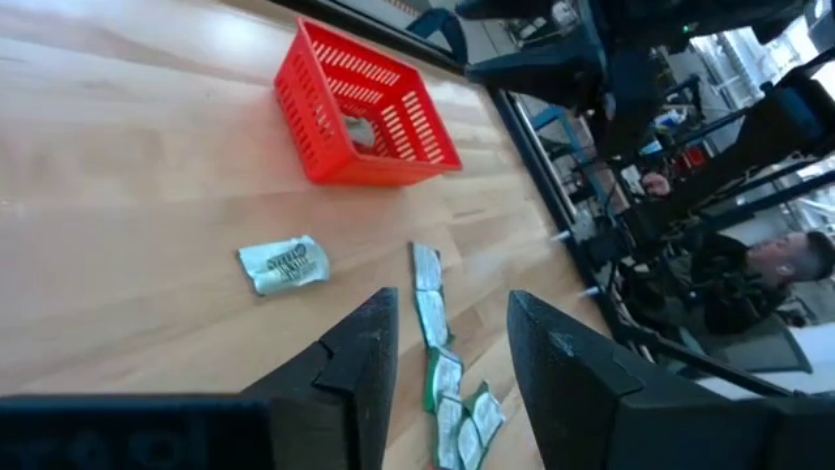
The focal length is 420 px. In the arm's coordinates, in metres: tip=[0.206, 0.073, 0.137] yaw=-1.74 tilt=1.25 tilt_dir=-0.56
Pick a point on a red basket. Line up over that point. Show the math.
Red basket: pixel (341, 80)
Going straight down, the gripper lands at: (189, 432)
Offset right in the picture ≈ 0.012 m
Offset up in the picture ≈ 0.282 m
Picture right, in the arm's axes = (cos(yaw), sin(yaw)) = (cos(-1.74), sin(-1.74)) = (-0.168, -0.986)
Picture up, in the arm's axes = (-sin(yaw), cos(yaw)) = (0.986, -0.168)
Move = offset right · picture right + offset up · picture up = 0.012 · (-0.168, -0.986) + 0.282 · (0.986, -0.168) = (0.276, -0.059) m
Target = tip + move = (0.206, 0.073) + (0.276, -0.059) = (0.482, 0.014) m
Length of the move = √(0.276² + (-0.059)²) = 0.282 m
Lined up already (within 0.02 m)? 0.282 ≥ 0.02, so no
